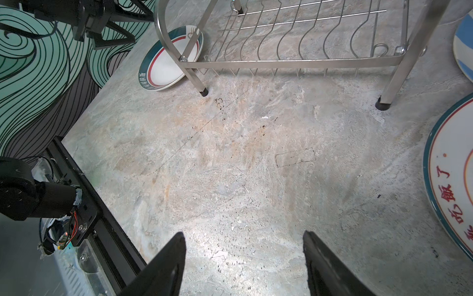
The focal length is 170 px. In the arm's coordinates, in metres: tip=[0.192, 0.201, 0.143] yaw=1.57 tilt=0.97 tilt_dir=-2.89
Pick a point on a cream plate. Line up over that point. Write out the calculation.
Cream plate: at (439, 148)
Spot straight below the gripper: (278, 236)
Offset right in the image ≈ 0.176 m
Offset up in the image ≈ 0.074 m
Image right, in the arm's axes = (cos(yaw), sin(yaw)) = (cos(1.57), sin(1.57)) = (0.001, 1.000)
Image up, in the arm's axes = (-sin(yaw), cos(yaw)) = (-1.000, 0.001)
Move = offset right · image right + offset up · image up = 0.176 · (0.001, 1.000) + 0.074 · (-1.000, 0.001) = (-0.074, 0.176) m
Goal = tip + move = (0.192, 0.201) + (-0.074, 0.176) = (0.118, 0.377) m
Length of the move = √((-0.074)² + 0.176²) = 0.191 m
Lined up before the move (within 0.02 m)? 0.191 ≥ 0.02, so no
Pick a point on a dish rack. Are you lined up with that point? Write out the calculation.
Dish rack: at (260, 25)
Spot straight below the gripper: (278, 236)
Offset right in the image ≈ 0.000 m
Offset up in the image ≈ 0.400 m
Image right, in the arm's axes = (cos(yaw), sin(yaw)) = (cos(1.57), sin(1.57)) = (0.001, 1.000)
Image up, in the arm's axes = (-sin(yaw), cos(yaw)) = (-1.000, 0.001)
Move = offset right · image right + offset up · image up = 0.000 · (0.001, 1.000) + 0.400 · (-1.000, 0.001) = (-0.400, 0.000) m
Goal = tip + move = (0.192, 0.201) + (-0.400, 0.000) = (-0.208, 0.201) m
Length of the move = √((-0.400)² + 0.000²) = 0.400 m
Lined up (within 0.02 m)? 0.400 ≥ 0.02, so no
